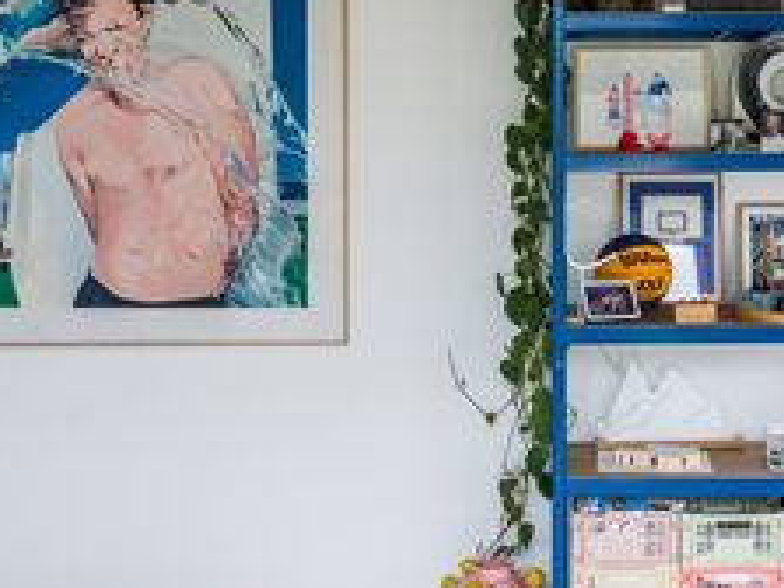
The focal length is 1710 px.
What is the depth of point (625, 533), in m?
4.320
